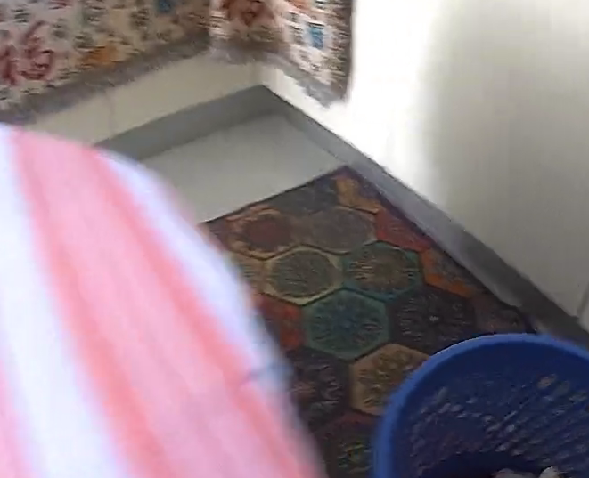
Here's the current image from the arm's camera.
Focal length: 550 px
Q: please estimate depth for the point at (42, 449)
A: 0.148 metres.
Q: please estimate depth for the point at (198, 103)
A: 1.167 metres.
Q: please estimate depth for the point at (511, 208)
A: 0.683 metres.
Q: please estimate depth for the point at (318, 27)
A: 0.874 metres.
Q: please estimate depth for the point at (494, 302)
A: 0.793 metres.
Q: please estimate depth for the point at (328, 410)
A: 0.673 metres.
